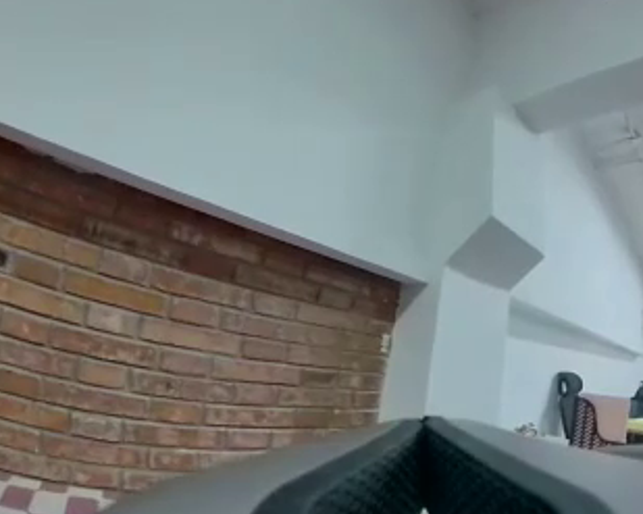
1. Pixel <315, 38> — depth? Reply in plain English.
It's 32.4 in away.
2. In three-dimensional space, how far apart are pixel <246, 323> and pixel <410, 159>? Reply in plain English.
About 27.2 in, straight-line.
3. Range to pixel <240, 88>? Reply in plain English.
Looks like 28.1 in.
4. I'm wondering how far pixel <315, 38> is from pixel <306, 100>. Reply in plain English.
It comes to 8.5 in.
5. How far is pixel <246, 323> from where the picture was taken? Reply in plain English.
Close to 32.0 in.
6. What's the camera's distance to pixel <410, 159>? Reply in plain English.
About 37.9 in from the camera.
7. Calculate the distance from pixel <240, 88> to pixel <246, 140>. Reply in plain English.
About 5.2 in.
